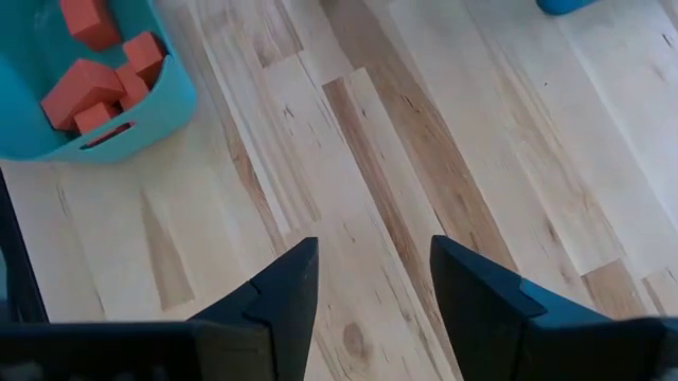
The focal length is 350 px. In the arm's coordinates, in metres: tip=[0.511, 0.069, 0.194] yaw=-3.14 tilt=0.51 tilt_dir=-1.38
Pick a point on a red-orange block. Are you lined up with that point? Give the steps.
Red-orange block: at (144, 49)
Where the gripper would land: (380, 244)
Gap right in the image: about -0.206 m
Gap up in the image: about 0.169 m
Image right, in the arm's axes = (cos(yaw), sin(yaw)) = (cos(-3.14), sin(-3.14)) = (-1.000, -0.002)
Image up, in the arm's axes = (-sin(yaw), cos(yaw)) = (0.002, -1.000)
Move = gap right * image right + gap up * image up = -0.206 * (-1.000, -0.002) + 0.169 * (0.002, -1.000) = (0.206, -0.169) m
Goal = tip + move = (0.511, 0.069) + (0.206, -0.169) = (0.717, -0.100) m
Length of the move = sqrt(0.206^2 + (-0.169)^2) = 0.266 m
Lined up (within 0.02 m)? 0.266 >= 0.02, so no
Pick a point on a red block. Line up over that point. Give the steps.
Red block: at (88, 86)
Where the gripper would land: (380, 244)
Gap right in the image: about -0.244 m
Gap up in the image: about 0.130 m
Image right, in the arm's axes = (cos(yaw), sin(yaw)) = (cos(-3.14), sin(-3.14)) = (-1.000, -0.002)
Image up, in the arm's axes = (-sin(yaw), cos(yaw)) = (0.002, -1.000)
Move = gap right * image right + gap up * image up = -0.244 * (-1.000, -0.002) + 0.130 * (0.002, -1.000) = (0.244, -0.130) m
Goal = tip + move = (0.511, 0.069) + (0.244, -0.130) = (0.755, -0.061) m
Length of the move = sqrt(0.244^2 + (-0.130)^2) = 0.276 m
Lined up before the move (within 0.02 m)? 0.276 >= 0.02, so no
